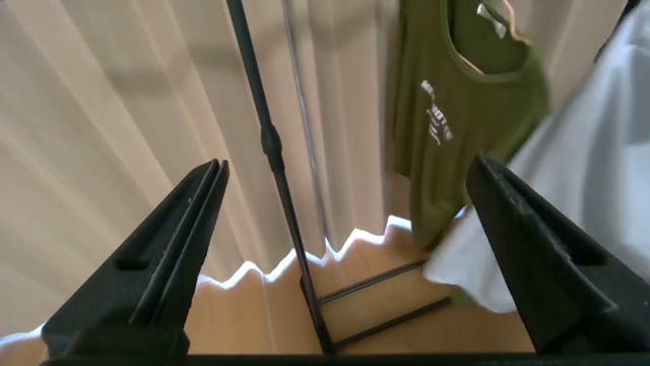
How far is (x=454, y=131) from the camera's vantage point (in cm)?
56.2

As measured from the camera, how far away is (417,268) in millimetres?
1179

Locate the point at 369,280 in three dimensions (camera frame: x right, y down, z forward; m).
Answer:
(0.165, 0.338, 1.150)

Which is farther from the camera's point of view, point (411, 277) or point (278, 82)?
point (411, 277)

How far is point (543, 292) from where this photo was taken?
11.3 cm

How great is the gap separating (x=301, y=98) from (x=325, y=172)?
0.801 ft

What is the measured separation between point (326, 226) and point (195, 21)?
0.705 metres

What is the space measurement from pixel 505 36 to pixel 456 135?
17.6 cm

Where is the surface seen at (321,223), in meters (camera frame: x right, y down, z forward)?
(-0.002, 0.127, 1.063)

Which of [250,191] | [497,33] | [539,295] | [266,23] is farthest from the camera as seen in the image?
[250,191]

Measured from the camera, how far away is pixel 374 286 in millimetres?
1145

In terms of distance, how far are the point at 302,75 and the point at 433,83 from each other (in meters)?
0.281

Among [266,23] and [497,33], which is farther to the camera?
[266,23]

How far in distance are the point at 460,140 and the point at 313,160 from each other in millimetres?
404

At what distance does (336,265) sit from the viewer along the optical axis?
1.189 meters

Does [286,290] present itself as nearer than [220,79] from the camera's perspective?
No

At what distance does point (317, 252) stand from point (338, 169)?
1.269ft

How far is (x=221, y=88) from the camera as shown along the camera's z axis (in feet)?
2.232

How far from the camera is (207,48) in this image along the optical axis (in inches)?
24.41

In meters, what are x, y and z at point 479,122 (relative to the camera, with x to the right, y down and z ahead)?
(0.247, -0.096, 0.511)

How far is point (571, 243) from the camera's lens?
0.112m

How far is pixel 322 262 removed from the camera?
1.187m

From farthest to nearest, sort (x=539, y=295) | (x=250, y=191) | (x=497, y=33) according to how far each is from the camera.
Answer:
(x=250, y=191) → (x=497, y=33) → (x=539, y=295)
